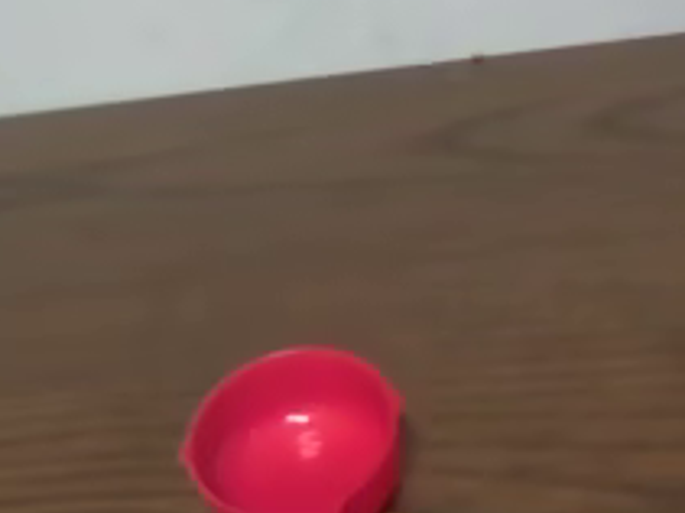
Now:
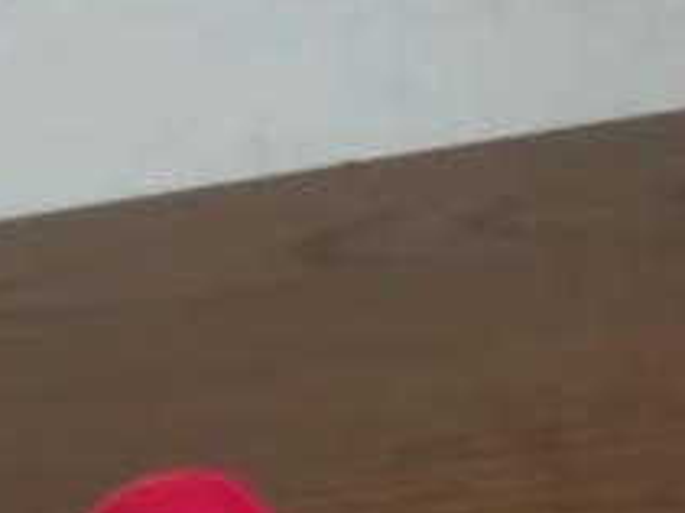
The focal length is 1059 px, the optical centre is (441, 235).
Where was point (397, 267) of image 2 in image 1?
[525, 164]
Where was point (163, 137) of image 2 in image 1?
[291, 24]
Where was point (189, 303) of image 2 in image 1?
[314, 189]
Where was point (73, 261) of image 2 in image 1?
[199, 144]
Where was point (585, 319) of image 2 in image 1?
out of view
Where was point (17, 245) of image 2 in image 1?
[146, 126]
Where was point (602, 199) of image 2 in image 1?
out of view
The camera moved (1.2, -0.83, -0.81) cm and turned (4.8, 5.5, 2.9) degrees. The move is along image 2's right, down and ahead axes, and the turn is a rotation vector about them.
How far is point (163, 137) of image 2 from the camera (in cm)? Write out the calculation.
Same point in image 1: (291, 24)
Lens distortion: small
Without the rotation = (291, 24) rotated by (-4.8, -5.5, -2.9) degrees = (180, 122)
Disparity in x = 180 − 163 = 17 px
Pixels from centre = 180 − 441 = -261 px
Depth = (focal length × move right − pixels from centre × move ahead) / disparity = (1059 × 1.2 − (-261) × (-0.81)) / 17 = (1270.8 − 211.41) / 17 = 1059.39 / 17 = 62.3 cm
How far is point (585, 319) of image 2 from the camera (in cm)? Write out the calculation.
Same point in image 1: out of view, so can't triangulate
Depth by eye ≈ 45.2 cm
